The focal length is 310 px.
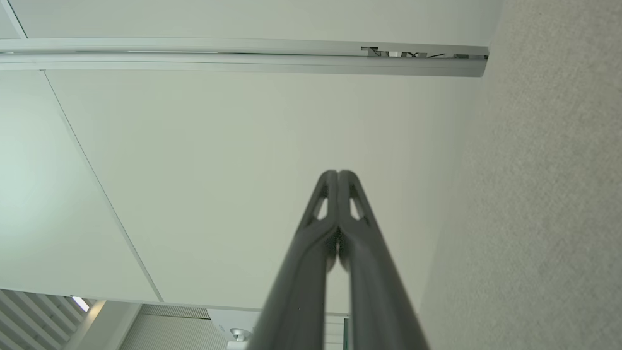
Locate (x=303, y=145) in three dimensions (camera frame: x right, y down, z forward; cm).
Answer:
(-1.9, -7.5, 77.7)

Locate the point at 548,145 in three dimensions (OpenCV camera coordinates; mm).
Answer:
(174, -22, 206)

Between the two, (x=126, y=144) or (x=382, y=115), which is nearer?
(x=382, y=115)

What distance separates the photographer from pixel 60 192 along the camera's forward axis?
0.999 metres

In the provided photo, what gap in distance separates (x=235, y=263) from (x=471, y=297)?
88.4 cm

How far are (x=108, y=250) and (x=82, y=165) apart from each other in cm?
37.2

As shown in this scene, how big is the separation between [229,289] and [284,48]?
91.8cm

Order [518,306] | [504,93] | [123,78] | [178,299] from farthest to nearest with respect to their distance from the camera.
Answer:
[178,299], [123,78], [504,93], [518,306]

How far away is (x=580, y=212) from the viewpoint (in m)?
0.175

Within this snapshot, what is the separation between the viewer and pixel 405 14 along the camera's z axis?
0.569 meters

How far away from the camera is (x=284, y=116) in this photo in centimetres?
73.8

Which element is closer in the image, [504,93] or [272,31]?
[504,93]

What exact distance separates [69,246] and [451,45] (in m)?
1.371

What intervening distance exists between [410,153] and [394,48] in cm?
25.8

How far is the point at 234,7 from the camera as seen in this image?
0.615 metres

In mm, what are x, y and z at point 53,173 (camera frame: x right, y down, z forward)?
(-757, -5, 959)

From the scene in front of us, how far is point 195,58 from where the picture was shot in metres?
0.684

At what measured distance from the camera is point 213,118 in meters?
0.765

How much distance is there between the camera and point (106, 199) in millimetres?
988

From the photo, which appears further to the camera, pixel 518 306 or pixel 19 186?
pixel 19 186

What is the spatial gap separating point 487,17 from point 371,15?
0.735 feet

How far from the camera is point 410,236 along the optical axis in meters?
0.920

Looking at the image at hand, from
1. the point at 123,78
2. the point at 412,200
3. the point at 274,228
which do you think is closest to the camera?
the point at 123,78
